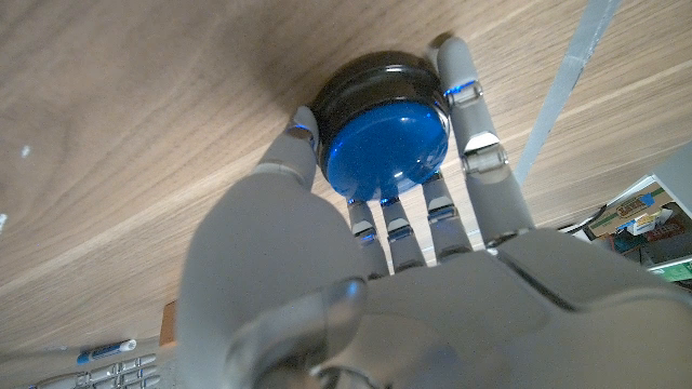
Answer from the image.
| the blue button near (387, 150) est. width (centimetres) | 6.3 |
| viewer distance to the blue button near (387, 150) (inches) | 4.8 |
